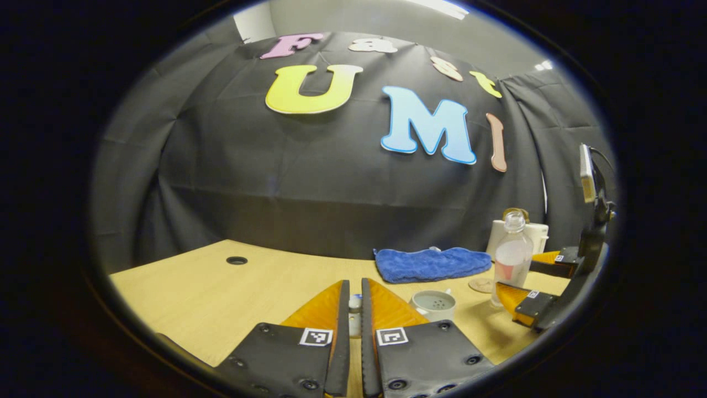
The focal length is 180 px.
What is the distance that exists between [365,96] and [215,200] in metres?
0.652

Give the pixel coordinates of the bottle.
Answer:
(511, 257)

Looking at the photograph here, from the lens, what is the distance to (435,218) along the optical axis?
1.765ft

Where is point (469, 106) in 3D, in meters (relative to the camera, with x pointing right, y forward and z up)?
(0.523, 0.547, 0.496)

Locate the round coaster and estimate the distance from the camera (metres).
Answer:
(479,284), 0.296 metres

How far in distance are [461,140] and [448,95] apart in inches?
10.05

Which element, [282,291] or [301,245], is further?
[301,245]

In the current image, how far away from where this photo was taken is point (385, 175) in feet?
1.689

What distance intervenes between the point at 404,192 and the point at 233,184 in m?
0.534

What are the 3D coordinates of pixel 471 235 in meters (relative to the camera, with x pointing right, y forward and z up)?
(0.455, 0.557, -0.137)

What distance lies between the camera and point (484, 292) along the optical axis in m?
0.257

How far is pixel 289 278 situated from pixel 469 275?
0.452 meters

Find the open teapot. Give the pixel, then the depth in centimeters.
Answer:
(433, 304), 17.4 centimeters

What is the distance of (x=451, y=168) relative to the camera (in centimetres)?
53.5

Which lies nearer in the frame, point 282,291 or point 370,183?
point 282,291

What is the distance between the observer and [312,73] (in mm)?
485

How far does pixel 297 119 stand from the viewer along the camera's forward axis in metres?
0.474

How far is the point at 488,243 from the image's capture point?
528 mm

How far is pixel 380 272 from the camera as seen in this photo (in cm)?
42.2

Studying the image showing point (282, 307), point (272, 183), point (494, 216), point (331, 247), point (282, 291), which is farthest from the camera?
point (494, 216)

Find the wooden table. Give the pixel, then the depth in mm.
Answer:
[221,287], 208 mm
